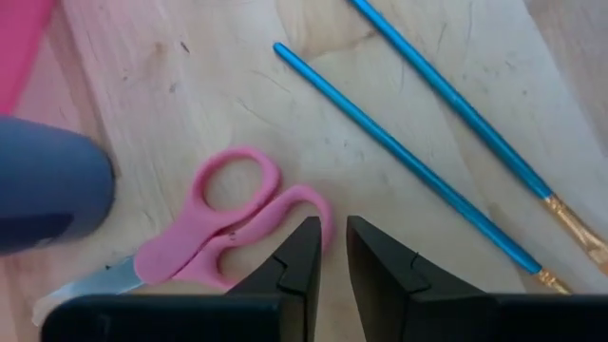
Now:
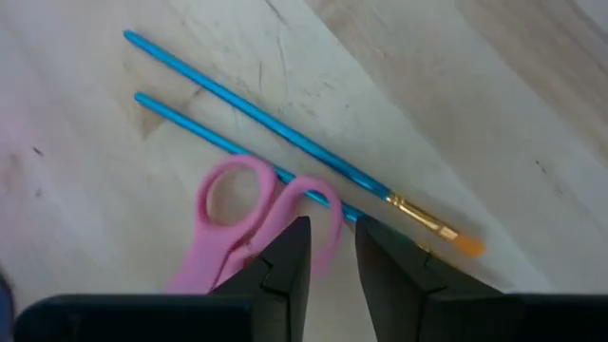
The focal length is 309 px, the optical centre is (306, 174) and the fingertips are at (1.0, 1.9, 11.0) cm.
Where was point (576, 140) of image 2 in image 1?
out of view
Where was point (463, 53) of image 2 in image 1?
out of view
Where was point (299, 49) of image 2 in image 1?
[490, 22]
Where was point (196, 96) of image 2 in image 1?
[367, 38]
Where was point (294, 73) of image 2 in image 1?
[476, 43]
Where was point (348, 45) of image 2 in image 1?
[544, 31]
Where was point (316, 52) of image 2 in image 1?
[507, 30]
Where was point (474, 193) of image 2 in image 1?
out of view
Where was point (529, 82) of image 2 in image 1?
out of view
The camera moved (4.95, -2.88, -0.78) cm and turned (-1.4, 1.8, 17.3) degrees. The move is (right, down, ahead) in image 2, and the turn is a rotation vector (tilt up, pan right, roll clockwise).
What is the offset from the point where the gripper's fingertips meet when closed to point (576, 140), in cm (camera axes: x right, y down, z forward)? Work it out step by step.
Same point in image 1: out of view, so can't triangulate
Depth by eye ≈ 11.7 cm
Right of the camera = (x - centre x) * depth / focal length = (576 - 306) * 11.7 / 309 = 10.2 cm
Down from the camera = (y - centre y) * depth / focal length = (140 - 174) * 11.7 / 309 = -1.3 cm
From the fingertips = (right, down, depth) - fingertips = (10.2, -1.3, 11.7) - (1.0, 1.9, 11.0) = (9.2, -3.2, 0.7) cm
Between the fingers? no
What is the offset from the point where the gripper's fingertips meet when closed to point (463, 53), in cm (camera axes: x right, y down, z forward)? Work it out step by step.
Same point in image 1: out of view, so can't triangulate
Depth by eye ≈ 12.1 cm
Right of the camera = (x - centre x) * depth / focal length = (463 - 306) * 12.1 / 309 = 6.1 cm
Down from the camera = (y - centre y) * depth / focal length = (53 - 174) * 12.1 / 309 = -4.7 cm
From the fingertips = (right, down, depth) - fingertips = (6.1, -4.7, 12.1) - (1.0, 1.9, 11.0) = (5.1, -6.6, 1.1) cm
Between the fingers? no
